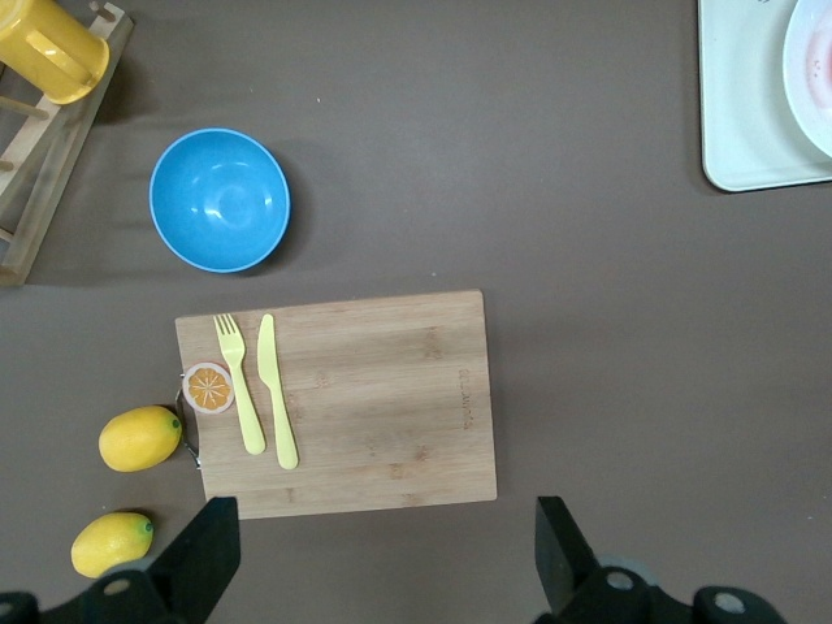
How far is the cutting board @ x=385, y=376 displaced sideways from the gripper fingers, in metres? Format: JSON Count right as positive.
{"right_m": -0.028}

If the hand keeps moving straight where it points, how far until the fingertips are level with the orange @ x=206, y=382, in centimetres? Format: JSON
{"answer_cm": 37.7}

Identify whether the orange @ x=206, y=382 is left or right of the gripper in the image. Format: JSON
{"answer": "left"}

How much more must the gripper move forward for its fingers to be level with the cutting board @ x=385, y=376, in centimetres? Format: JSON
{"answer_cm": 37.8}

